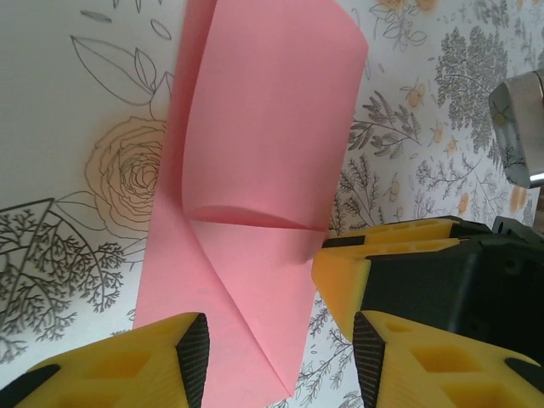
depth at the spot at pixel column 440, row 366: 7 centimetres
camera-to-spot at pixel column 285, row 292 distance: 16 centimetres
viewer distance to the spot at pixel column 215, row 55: 12 centimetres
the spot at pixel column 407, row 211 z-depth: 24 centimetres
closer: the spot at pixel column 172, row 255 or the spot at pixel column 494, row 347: the spot at pixel column 494, row 347
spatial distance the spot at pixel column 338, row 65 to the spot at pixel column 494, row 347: 14 centimetres
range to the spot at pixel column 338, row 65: 16 centimetres
